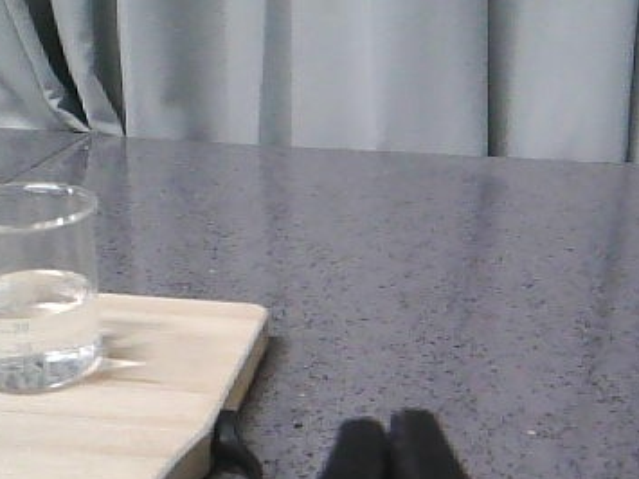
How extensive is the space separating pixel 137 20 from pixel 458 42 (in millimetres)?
245

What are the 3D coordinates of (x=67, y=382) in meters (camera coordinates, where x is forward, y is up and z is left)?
(0.312, -0.049, 0.086)

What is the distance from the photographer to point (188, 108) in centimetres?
72.8

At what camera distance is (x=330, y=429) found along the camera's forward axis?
0.317 meters

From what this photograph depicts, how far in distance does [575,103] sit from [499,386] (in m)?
0.387

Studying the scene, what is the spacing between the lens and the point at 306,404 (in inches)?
13.15

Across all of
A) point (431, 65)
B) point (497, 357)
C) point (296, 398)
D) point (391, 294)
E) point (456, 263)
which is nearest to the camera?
point (296, 398)

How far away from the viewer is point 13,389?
12.08 inches

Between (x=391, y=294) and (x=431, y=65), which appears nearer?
(x=391, y=294)

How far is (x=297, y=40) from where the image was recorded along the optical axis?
0.717m

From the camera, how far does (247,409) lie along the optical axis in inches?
13.04

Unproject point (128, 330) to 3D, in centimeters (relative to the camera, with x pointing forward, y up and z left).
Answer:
(35.5, -3.6, 7.4)

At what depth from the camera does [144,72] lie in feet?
2.322

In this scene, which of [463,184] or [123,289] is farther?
[463,184]

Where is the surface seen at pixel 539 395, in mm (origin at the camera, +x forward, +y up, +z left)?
(341, -61, -86)

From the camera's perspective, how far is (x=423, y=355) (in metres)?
0.372

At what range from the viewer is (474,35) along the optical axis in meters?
0.668

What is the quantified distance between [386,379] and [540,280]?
137mm

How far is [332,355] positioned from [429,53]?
364mm

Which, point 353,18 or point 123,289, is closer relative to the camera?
point 123,289

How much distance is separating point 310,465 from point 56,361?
3.65 inches

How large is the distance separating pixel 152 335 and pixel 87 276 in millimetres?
46

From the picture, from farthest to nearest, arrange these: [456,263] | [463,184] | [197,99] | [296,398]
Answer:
[197,99], [463,184], [456,263], [296,398]
